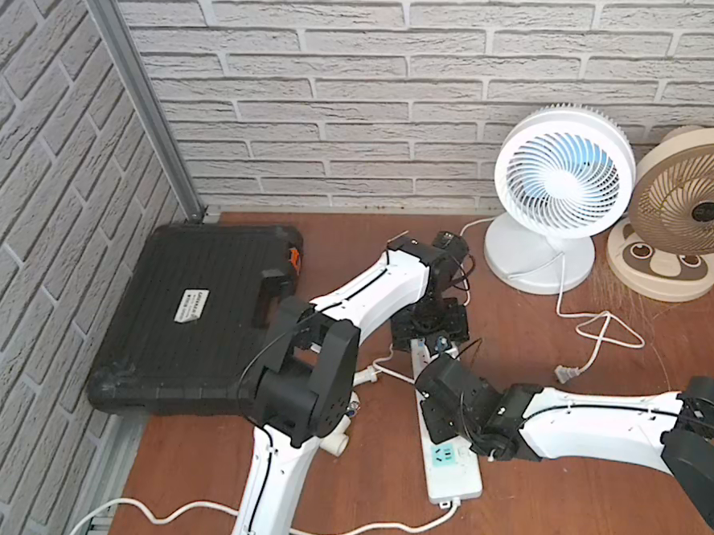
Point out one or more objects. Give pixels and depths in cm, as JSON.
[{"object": "white fan cable with plug", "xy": [601, 328], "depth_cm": 92.8}, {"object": "white desk fan", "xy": [563, 175], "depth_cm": 90.5}, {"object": "beige bear desk fan", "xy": [699, 193], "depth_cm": 91.9}, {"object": "black plastic tool case", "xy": [199, 308], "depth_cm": 98.1}]
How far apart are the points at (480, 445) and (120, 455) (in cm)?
62.3
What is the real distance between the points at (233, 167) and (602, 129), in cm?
73.5
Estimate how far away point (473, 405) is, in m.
0.69
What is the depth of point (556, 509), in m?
0.85
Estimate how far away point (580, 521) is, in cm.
84.7
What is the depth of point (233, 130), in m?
1.11
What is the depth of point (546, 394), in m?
0.65
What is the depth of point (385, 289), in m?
0.68
